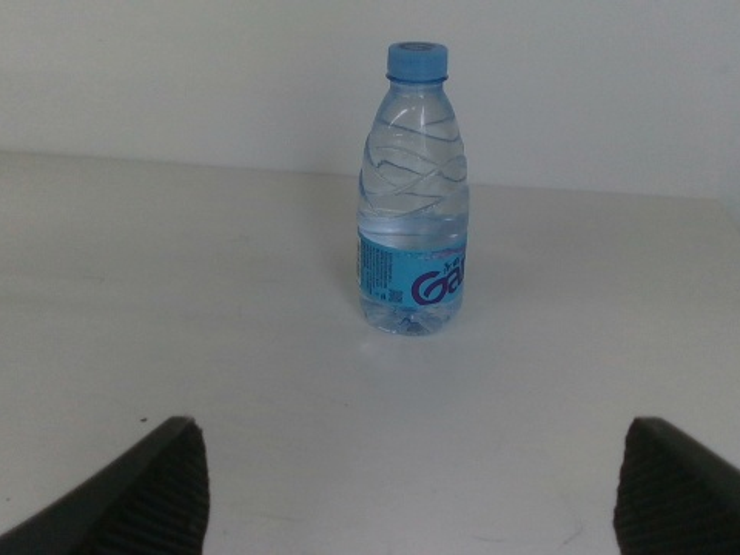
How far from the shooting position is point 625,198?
0.611 m

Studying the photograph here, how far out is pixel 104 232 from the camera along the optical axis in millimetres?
542

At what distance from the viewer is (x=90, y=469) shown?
0.331 m

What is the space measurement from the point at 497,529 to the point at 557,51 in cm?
40.8

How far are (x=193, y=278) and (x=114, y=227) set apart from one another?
0.357 feet

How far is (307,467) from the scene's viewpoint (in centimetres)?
33.3

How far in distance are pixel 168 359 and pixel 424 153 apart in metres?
0.187

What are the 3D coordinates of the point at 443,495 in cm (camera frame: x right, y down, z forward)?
(3.3, 10.0, 31.9)

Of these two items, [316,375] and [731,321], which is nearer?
[316,375]

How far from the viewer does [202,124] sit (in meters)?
0.645

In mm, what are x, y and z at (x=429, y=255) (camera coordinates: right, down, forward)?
(34, -13, 393)

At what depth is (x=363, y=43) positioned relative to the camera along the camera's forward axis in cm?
58.7

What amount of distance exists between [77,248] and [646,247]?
0.426 m

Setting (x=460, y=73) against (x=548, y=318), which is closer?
(x=548, y=318)

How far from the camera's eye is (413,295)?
0.404 meters

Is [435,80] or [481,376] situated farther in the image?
[481,376]

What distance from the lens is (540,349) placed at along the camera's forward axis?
0.416 metres
